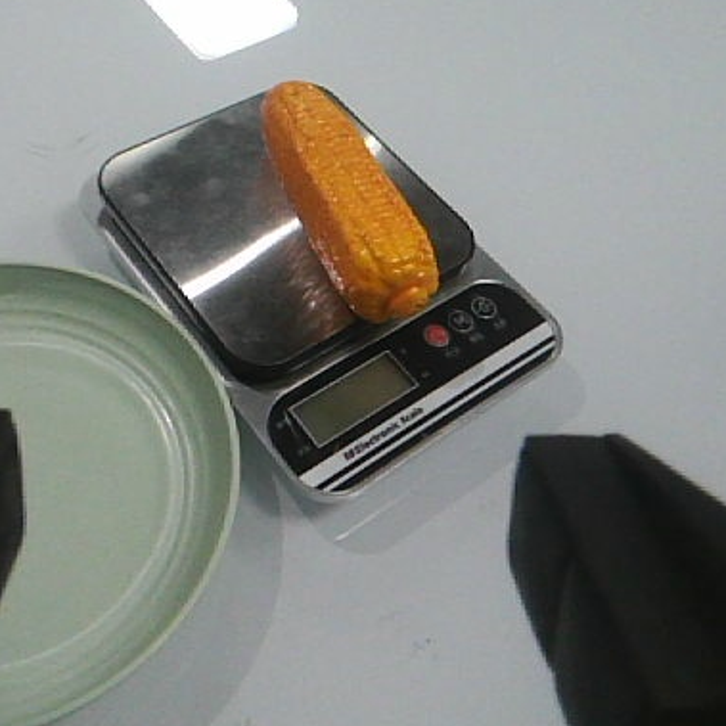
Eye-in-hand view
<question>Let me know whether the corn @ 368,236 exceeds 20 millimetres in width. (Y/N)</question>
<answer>Y</answer>
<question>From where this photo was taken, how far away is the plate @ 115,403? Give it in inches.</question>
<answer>~15.8 inches</answer>
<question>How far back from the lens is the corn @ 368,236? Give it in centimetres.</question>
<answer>~37.8 centimetres</answer>
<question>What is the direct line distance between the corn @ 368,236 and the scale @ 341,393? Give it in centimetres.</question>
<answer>~6.8 centimetres</answer>
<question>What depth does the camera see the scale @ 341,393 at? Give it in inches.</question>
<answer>~15.5 inches</answer>
